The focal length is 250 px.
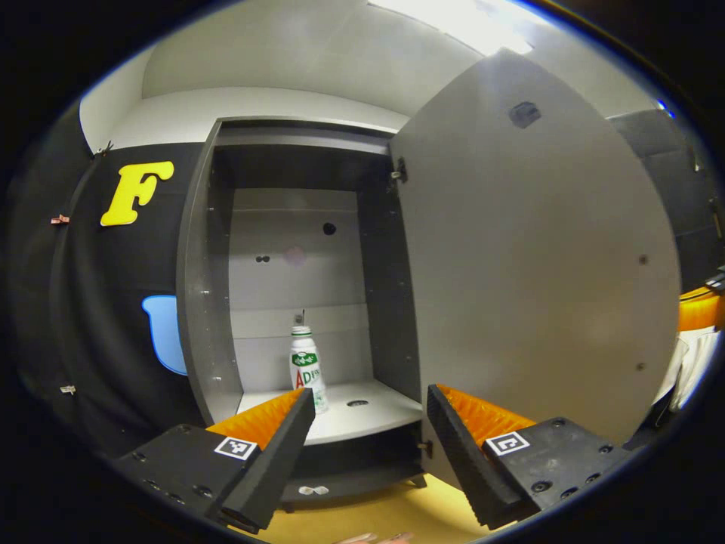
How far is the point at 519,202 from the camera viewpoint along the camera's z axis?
0.202m

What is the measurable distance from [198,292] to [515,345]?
422 mm

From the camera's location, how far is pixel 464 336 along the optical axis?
0.286 meters

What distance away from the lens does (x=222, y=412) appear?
0.276 m

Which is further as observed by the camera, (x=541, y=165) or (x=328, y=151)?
(x=328, y=151)

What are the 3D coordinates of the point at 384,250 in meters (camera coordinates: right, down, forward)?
(0.046, -0.052, 0.510)

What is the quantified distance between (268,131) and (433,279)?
423mm

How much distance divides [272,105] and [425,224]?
6.141 ft

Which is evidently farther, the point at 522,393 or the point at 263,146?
the point at 263,146

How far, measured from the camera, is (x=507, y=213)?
219 millimetres

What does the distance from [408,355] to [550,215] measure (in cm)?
36.3

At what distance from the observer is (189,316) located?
25.3 centimetres

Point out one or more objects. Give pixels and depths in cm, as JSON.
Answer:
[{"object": "cabinet", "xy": [337, 423], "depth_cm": 34.4}]

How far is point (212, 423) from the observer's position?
0.224 meters

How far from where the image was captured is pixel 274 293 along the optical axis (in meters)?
0.559

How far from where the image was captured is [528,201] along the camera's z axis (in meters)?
0.192

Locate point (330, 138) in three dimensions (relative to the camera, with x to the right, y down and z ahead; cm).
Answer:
(-6.2, -29.3, 40.0)

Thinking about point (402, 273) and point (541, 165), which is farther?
point (402, 273)
